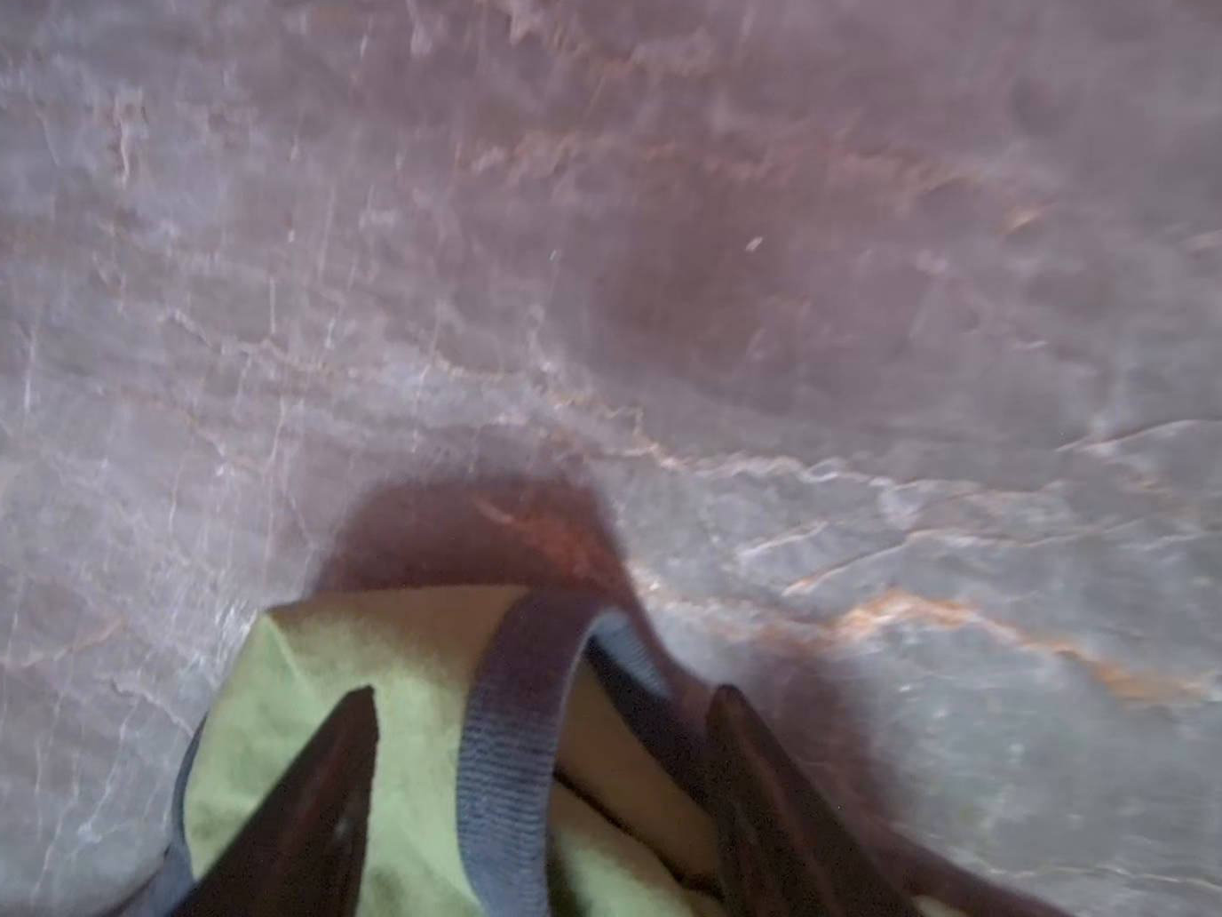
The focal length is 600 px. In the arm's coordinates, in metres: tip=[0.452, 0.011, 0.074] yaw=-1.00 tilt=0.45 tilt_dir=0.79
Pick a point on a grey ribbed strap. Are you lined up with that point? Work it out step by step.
Grey ribbed strap: at (503, 830)
Spot straight below the gripper: (549, 642)
Error right in the picture ≈ -0.008 m
Error up in the picture ≈ -0.027 m
Picture right, in the arm's axes = (cos(yaw), sin(yaw)) = (cos(-1.00), sin(-1.00)) = (0.540, -0.841)
Picture up, in the arm's axes = (-sin(yaw), cos(yaw)) = (0.841, 0.540)
Move = error right × picture right + error up × picture up = -0.008 × (0.540, -0.841) + (-0.027) × (0.841, 0.540) = (-0.027, -0.008) m
New position = tip + move = (0.452, 0.011) + (-0.027, -0.008) = (0.425, 0.003) m
Length of the move = √((-0.027)² + (-0.008)²) = 0.028 m
Lined up (within 0.02 m)? 0.028 ≥ 0.02, so no
